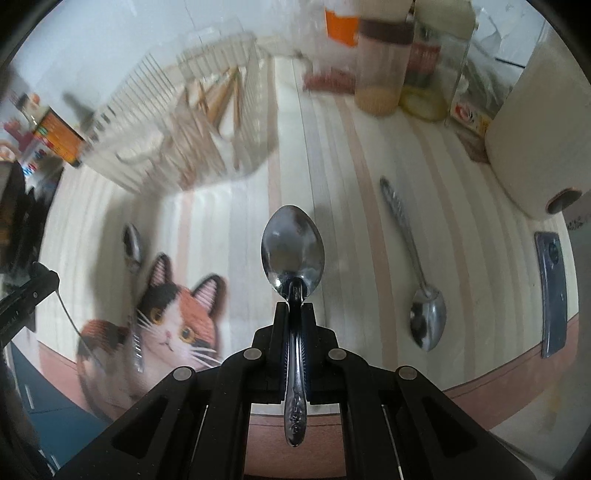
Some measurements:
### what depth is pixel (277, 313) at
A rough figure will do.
About 110 millimeters.

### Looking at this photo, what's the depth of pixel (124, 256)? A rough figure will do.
About 215 millimeters from the camera.

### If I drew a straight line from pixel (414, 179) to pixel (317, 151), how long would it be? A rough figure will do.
approx 103 millimeters

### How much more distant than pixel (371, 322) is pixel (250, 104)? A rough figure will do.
About 82 millimeters.

